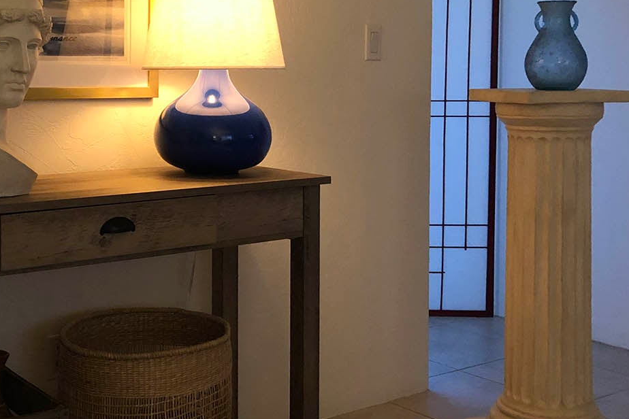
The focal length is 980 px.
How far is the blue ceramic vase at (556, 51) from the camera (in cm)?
275.2
